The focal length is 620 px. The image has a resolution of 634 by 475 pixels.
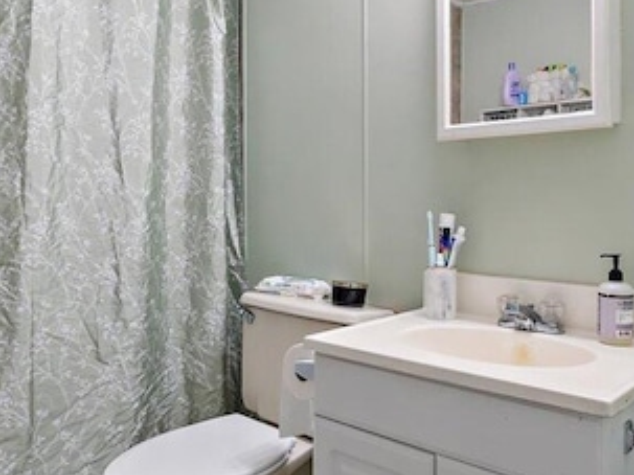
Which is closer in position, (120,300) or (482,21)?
(482,21)

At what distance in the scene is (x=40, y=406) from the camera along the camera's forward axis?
1793mm

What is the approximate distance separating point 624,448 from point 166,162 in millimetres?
1530

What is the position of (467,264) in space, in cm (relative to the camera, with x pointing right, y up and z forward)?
(40, -7, 165)

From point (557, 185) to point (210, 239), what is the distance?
45.9 inches

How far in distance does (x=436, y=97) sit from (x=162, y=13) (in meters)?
0.98

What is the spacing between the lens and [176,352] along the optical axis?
2090 mm

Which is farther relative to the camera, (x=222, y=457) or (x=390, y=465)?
(x=222, y=457)

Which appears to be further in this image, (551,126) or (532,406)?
(551,126)

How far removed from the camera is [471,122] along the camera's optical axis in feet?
5.03

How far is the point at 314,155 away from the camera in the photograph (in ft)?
6.56

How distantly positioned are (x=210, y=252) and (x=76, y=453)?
28.4 inches

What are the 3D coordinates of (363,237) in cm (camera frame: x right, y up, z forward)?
(14, 1, 188)

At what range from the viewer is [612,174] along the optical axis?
138 cm

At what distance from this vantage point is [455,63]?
1.54m

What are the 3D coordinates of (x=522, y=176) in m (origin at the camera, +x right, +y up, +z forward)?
(0.51, 0.15, 1.52)

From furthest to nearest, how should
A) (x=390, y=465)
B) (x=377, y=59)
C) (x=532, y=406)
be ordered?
(x=377, y=59), (x=390, y=465), (x=532, y=406)

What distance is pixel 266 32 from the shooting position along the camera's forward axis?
213cm

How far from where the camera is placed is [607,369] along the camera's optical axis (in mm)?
1130

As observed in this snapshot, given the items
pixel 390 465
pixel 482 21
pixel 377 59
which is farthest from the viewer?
pixel 377 59

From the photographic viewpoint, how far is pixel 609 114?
1.31 meters

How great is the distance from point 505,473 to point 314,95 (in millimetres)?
1289

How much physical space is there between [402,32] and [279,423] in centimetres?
116
